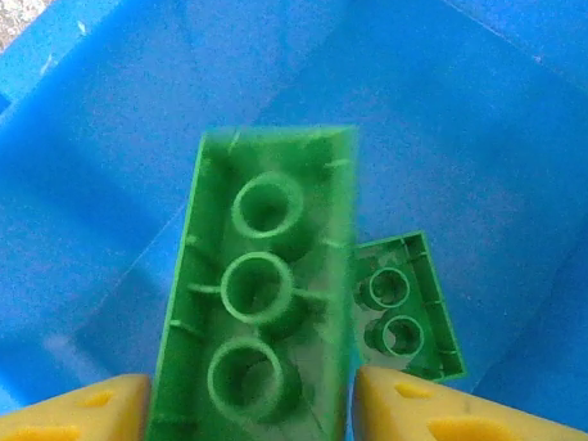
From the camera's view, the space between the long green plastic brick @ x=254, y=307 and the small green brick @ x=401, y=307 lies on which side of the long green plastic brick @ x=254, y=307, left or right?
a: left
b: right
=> b: right
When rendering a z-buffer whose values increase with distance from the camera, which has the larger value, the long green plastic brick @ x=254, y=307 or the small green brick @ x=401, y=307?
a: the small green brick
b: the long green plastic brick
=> a: the small green brick
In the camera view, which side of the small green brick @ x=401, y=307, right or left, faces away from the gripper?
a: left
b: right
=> b: right
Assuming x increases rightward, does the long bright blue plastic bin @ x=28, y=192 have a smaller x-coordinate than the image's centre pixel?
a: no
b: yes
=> b: yes
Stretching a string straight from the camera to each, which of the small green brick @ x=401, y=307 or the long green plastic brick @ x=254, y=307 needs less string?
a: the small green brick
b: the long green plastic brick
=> b: the long green plastic brick
